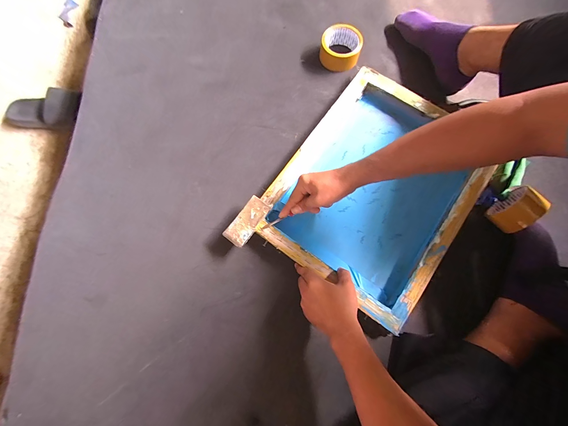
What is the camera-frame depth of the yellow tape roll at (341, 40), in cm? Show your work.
Edge pixels: (341, 23), (341, 72)
True size across the line of sight ≈ 11.7 cm
Apparent size = 72 - 23 = 49 px
Focal length ≈ 260 px
Distance from the camera = focal length · true size / apparent size = 260 · 11.7 / 49 = 62.1 cm
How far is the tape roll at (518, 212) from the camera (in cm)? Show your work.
Edge pixels: (497, 227), (538, 192)
True size across the line of sight ≈ 10.7 cm
Apparent size = √((538 - 497)² + (227 - 192)²) = 54 px
Distance from the camera = focal length · true size / apparent size = 260 · 10.7 / 54 = 51.5 cm
